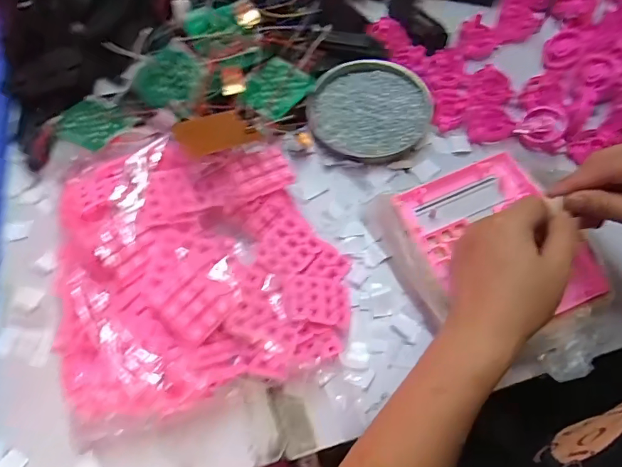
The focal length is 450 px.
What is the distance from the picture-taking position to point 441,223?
0.436 meters

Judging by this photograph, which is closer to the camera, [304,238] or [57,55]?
[304,238]

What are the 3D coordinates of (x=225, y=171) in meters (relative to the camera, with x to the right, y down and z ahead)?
(-0.086, -0.062, 0.449)

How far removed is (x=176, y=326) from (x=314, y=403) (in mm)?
140

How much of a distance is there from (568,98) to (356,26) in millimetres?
265

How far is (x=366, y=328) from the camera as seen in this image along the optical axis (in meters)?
0.431

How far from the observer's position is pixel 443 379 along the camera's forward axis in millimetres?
290

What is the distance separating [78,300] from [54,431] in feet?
0.433

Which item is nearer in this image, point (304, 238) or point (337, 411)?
point (337, 411)

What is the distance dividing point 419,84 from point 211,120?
250 mm

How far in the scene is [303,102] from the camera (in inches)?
20.13

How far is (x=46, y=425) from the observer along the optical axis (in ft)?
1.343

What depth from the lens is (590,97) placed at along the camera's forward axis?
497 mm

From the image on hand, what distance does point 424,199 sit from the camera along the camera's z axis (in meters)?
0.449

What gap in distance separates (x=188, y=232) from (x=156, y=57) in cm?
21.7

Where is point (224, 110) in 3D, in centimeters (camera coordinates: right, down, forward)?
(-9.2, -13.0, 47.7)

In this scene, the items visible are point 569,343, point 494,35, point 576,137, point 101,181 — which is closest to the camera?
point 569,343

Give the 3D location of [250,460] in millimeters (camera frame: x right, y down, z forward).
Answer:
(-51, 193, 383)

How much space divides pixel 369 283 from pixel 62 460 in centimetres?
31.7

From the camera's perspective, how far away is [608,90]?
50.6 centimetres

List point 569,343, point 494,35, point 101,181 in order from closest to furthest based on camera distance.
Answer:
1. point 569,343
2. point 101,181
3. point 494,35

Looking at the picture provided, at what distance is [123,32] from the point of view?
1.791 feet

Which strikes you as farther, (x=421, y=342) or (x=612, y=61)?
(x=612, y=61)
